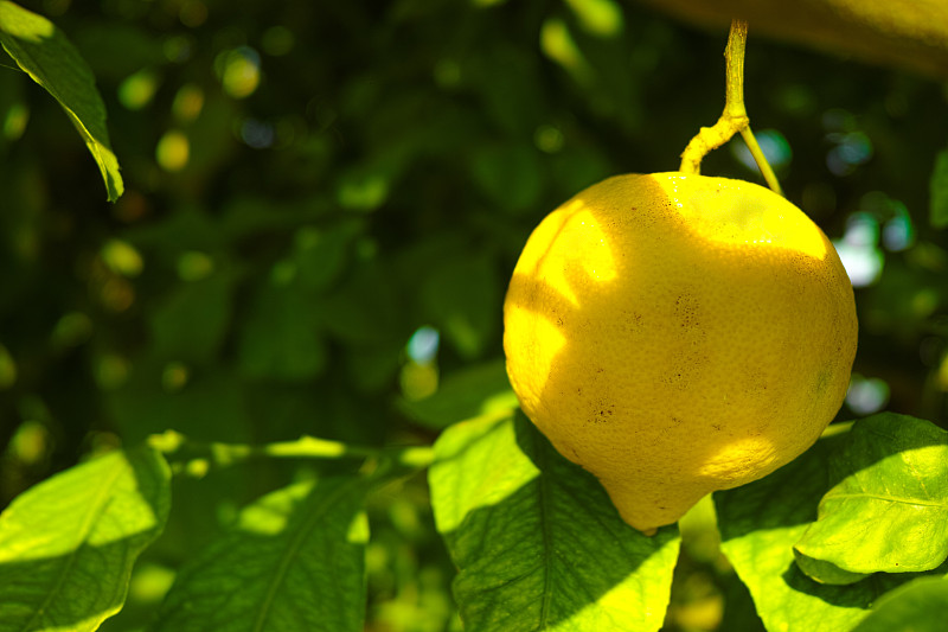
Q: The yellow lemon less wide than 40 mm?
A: nope
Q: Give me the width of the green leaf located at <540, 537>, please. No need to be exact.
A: approximately 43 mm
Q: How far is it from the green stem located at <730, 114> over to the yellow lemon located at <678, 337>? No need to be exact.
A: approximately 46 mm
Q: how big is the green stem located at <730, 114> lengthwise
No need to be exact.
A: approximately 32 mm
